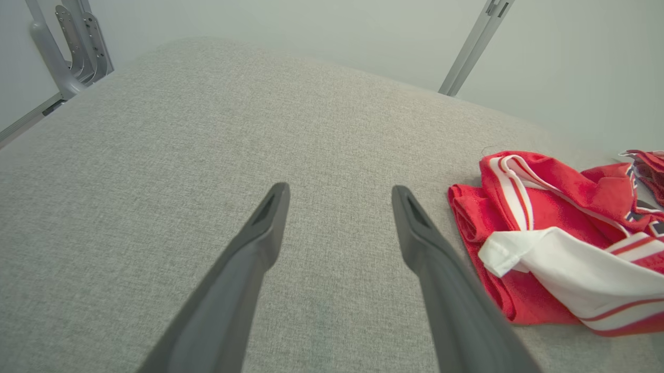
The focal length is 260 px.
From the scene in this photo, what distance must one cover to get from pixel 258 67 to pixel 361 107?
147 millimetres

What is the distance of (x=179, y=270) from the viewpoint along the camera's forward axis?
0.159 meters

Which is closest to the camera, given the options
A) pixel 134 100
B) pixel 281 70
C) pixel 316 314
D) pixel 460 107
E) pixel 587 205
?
pixel 316 314

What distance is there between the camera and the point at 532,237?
0.550 feet

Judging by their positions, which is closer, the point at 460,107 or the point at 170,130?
the point at 170,130

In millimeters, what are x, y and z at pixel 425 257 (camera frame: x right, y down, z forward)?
(27, 20, 75)

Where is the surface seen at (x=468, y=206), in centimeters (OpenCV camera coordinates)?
(11.3, 1.6, 21.3)

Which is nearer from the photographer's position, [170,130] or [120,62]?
[170,130]

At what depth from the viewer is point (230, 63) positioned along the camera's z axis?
327mm

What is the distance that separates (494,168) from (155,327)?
0.895 feet

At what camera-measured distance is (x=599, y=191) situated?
204mm

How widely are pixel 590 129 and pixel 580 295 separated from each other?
946 mm

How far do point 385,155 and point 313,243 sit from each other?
0.127 m

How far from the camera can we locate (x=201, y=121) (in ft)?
0.795

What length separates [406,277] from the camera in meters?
0.188

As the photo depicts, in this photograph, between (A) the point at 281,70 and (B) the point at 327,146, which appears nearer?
(B) the point at 327,146

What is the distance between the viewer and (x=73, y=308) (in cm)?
13.4

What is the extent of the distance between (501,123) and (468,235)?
27.1cm

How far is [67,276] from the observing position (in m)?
0.142

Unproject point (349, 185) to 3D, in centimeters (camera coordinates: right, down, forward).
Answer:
(1.5, -0.2, 22.8)

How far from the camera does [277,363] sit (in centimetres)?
14.4

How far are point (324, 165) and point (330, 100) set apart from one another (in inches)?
4.54

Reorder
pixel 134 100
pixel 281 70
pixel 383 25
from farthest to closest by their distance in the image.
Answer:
pixel 383 25, pixel 281 70, pixel 134 100
